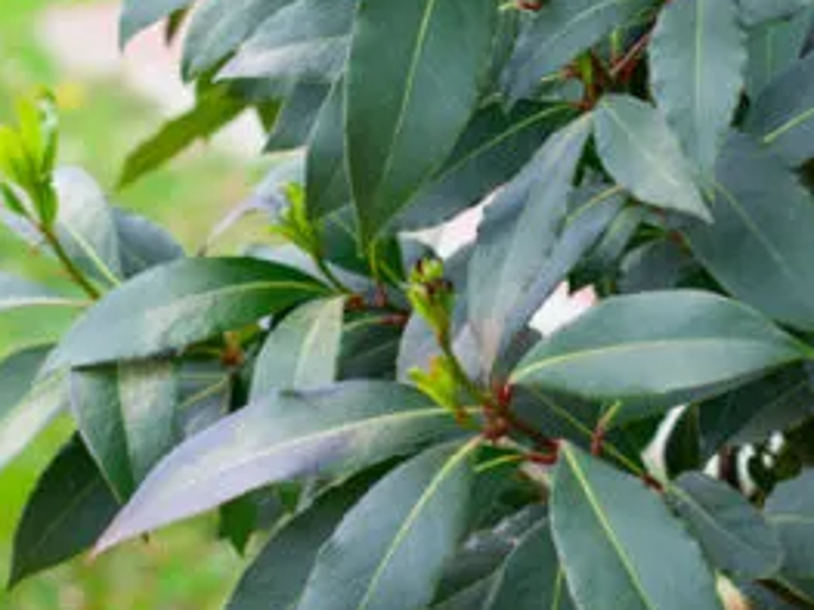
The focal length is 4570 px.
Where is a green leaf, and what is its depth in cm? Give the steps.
Pixel: (280, 450)
Edge pixels: (119, 509), (428, 404)
Apparent span = √((428 - 119)² + (509 - 404)²) = 326 px
Actual span ≈ 9.8 cm
Depth = focal length · actual span / apparent span = 4570 · 9.8 / 326 = 137.4 cm
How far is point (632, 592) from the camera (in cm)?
130.9
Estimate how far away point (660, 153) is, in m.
1.31
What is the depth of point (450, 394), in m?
1.37
